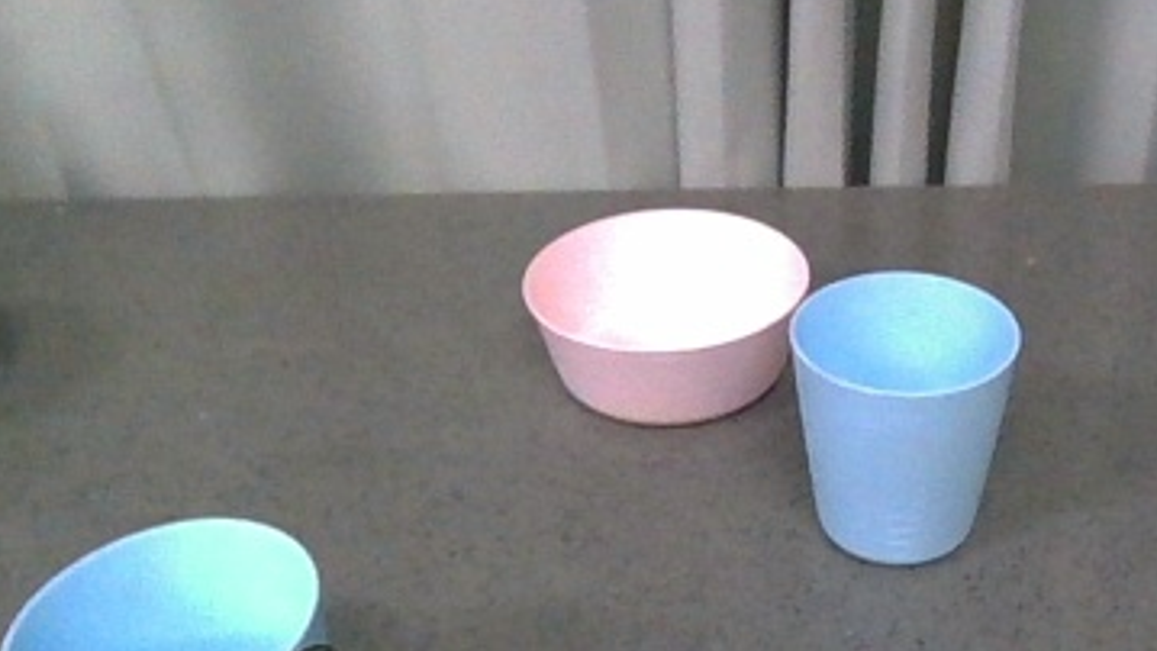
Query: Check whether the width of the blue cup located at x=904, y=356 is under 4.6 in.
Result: Yes.
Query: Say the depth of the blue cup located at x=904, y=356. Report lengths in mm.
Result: It's 472 mm away.
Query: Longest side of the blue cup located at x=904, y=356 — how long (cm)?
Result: I'd put the blue cup located at x=904, y=356 at 10.4 cm.
